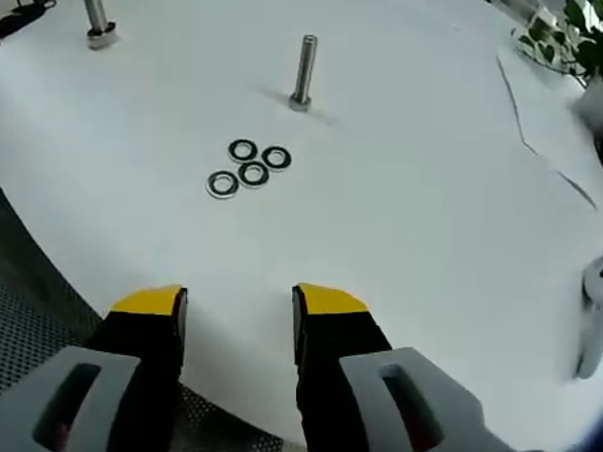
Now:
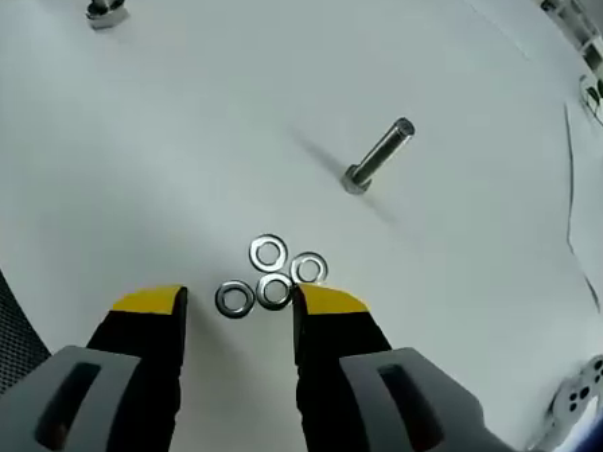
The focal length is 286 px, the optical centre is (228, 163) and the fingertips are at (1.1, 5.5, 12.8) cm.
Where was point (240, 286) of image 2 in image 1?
[225, 173]
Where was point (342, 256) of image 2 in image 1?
[299, 147]
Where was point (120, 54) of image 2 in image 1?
[115, 63]
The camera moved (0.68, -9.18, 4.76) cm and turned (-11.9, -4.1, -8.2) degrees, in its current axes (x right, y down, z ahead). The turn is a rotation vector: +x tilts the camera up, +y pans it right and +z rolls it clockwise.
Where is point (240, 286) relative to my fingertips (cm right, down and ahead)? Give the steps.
In image 1: (225, 173)
Lens distortion: small
Without the rotation = (225, 173) rotated by (11.9, 4.1, 8.2) degrees = (248, 114)
Shift in y = 114 − 286 = -172 px
Pixels from centre = 114 − 163 = -49 px
Depth = (focal length × move down − pixels from centre × move ahead) / shift = (286 × (-9.18) − (-49) × 4.76) / (-172) = (-2625.48 − (-233.24)) / (-172) = -2392.24 / (-172) = 13.9 cm
Right of the camera ≈ 0.7 cm
Down from the camera ≈ 6.5 cm
From the fingertips = (right, down, depth) − fingertips = (0.7, 6.5, 13.9) − (1.1, 5.5, 12.8) = (-0.4, 1.0, 1.1) cm
Would the fingertips close on that exact spot? maybe
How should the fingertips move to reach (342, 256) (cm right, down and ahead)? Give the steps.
In image 1: (299, 147)
Lens distortion: large, but it has little effect on this depth
Without the rotation = (299, 147) rotated by (11.9, 4.1, 8.2) degrees = (330, 98)
Shift in y = 98 − 256 = -158 px
Pixels from centre = 98 − 163 = -65 px
Depth = (focal length × move down − pixels from centre × move ahead) / shift = (286 × (-9.18) − (-65) × 4.76) / (-158) = (-2625.48 − (-309.4)) / (-158) = -2316.08 / (-158) = 14.7 cm
Right of the camera ≈ 6.5 cm
Down from the camera ≈ 5.3 cm
From the fingertips = (right, down, depth) − fingertips = (6.5, 5.3, 14.7) − (1.1, 5.5, 12.8) = (5.4, -0.2, 1.9) cm
Would the fingertips close on that exact spot? no
